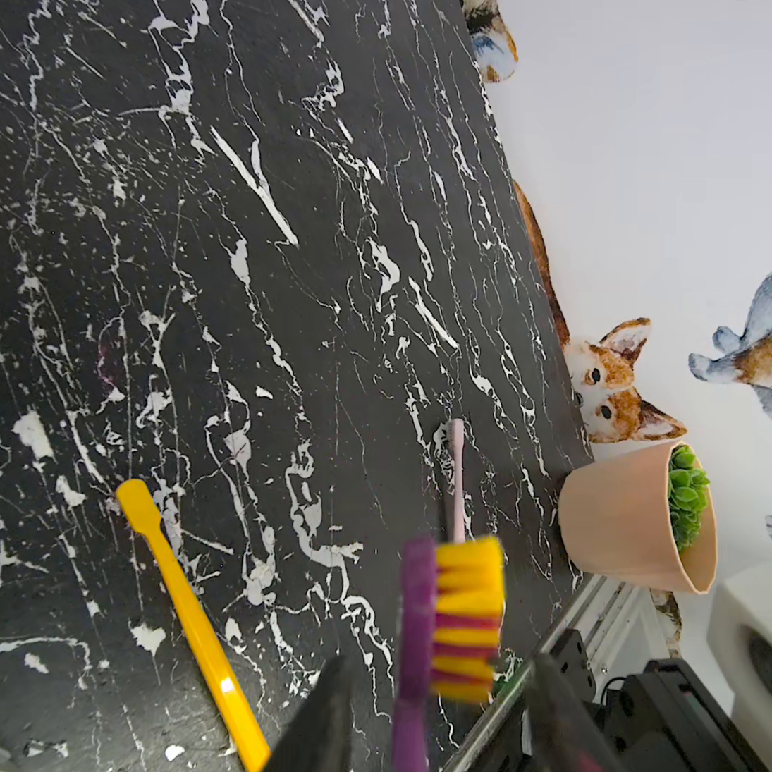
**Question:** How far from the tips of my gripper is the yellow toothbrush? (Unit: meters)
**Answer:** Looks like 0.199 m.

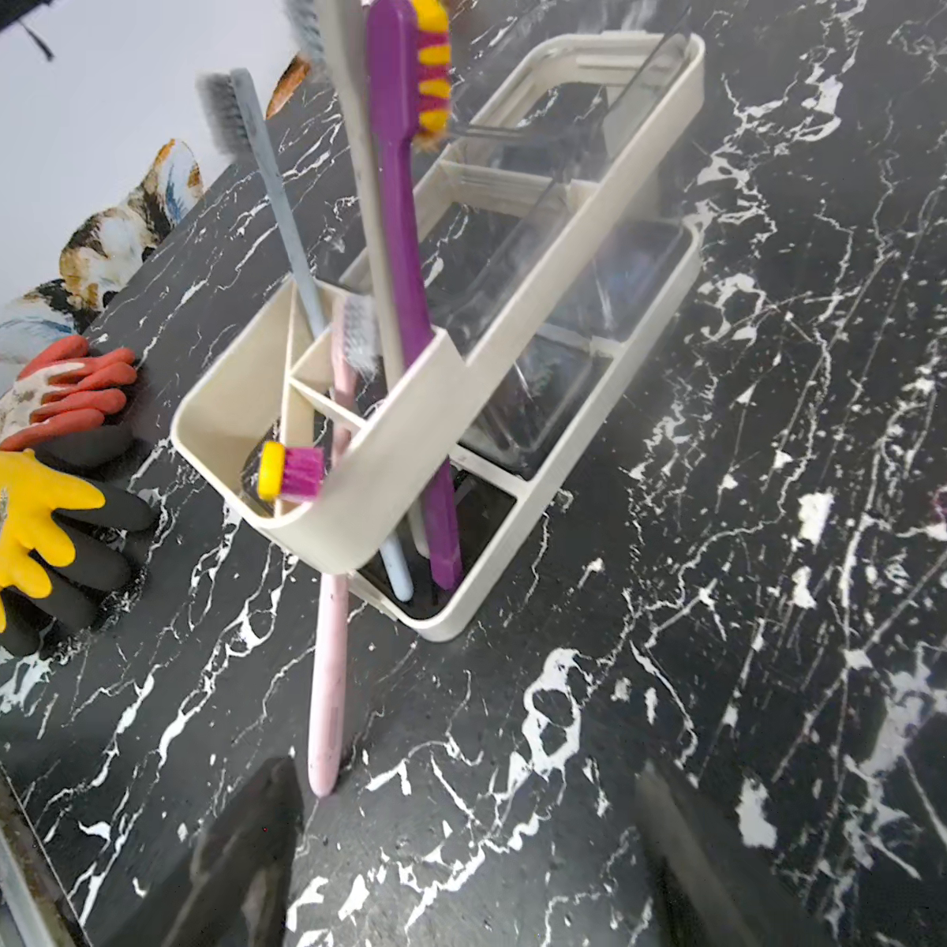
**Question:** How far from the tips of my gripper is the toothbrush near (392, 50)? (Unit: meters)
**Answer:** Looks like 0.138 m.

